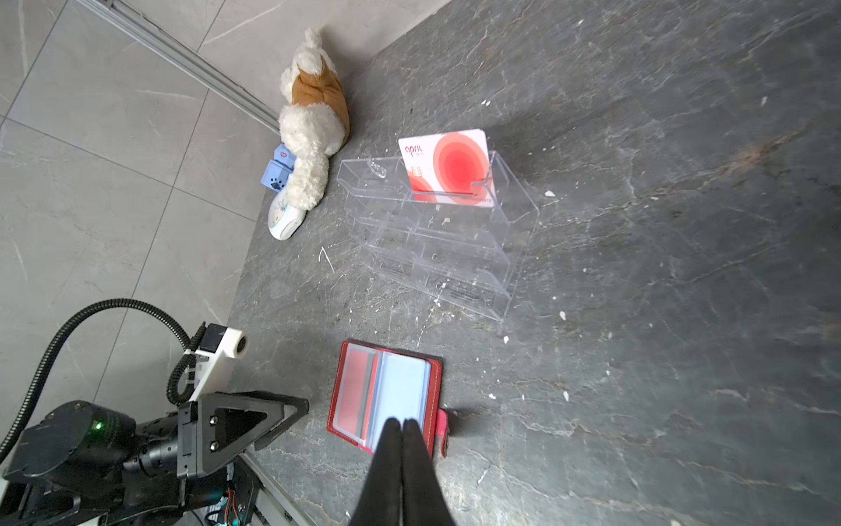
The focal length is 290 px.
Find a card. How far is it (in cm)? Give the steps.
Location: (448, 161)
Opposite edges: (442, 133), (450, 202)
Size in pixels = √((450 − 442)² + (202 − 133)²) = 69 px
Real size ≈ 5.4 cm
Depth = focal length × real size ÷ size in pixels = 290 × 5.4 ÷ 69 = 22.7 cm
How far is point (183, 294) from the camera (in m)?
0.726
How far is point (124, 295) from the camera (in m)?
0.647
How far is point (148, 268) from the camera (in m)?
0.677
